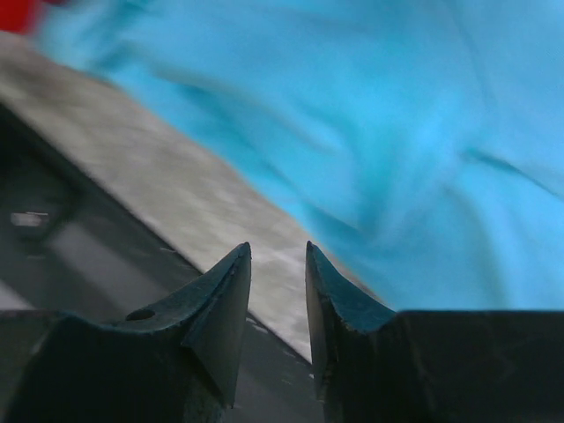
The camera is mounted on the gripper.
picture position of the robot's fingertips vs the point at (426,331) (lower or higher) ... higher
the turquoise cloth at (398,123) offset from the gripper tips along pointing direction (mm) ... 79
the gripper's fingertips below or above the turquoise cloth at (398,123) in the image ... below
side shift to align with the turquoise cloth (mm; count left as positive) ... -66
